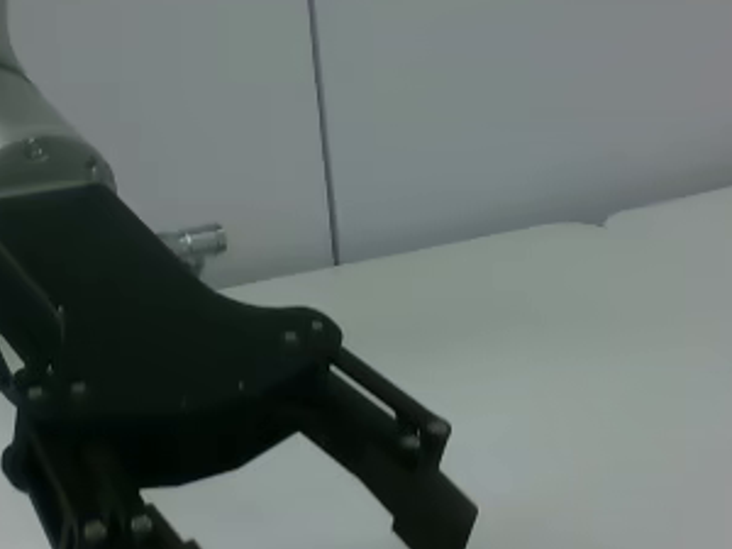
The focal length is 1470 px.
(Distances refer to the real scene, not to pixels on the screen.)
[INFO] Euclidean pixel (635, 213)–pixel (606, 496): 14 in
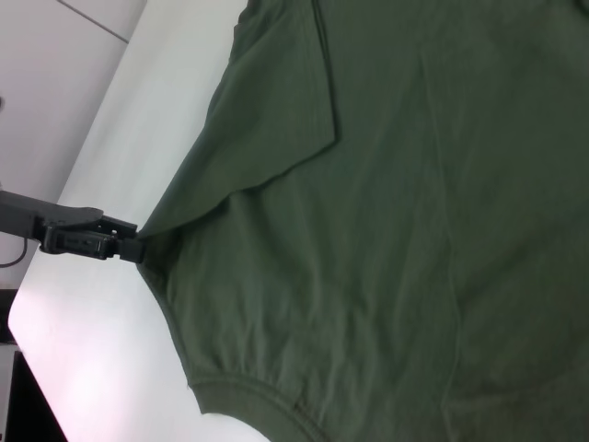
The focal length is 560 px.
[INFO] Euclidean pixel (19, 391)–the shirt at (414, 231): 23 in
